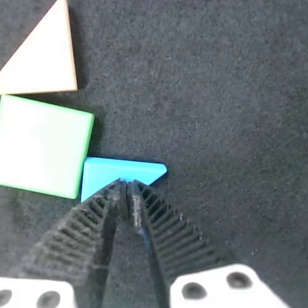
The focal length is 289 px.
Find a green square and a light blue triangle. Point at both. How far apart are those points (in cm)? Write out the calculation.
Green square: pixel (42, 147), depth ≈ 11.8 cm
Light blue triangle: pixel (133, 170), depth ≈ 12.5 cm
Difference across the image ≈ 3.8 cm
Depth difference = 12.5 − 11.8 = 0.7 cm
Distance = √(difference across the image² + depth difference²) = √(3.8² + 0.7²) = 3.9 cm
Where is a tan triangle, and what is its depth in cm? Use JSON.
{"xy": [37, 61], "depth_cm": 11.7}
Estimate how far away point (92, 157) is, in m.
0.127
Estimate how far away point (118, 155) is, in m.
0.130
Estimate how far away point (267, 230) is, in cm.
14.0
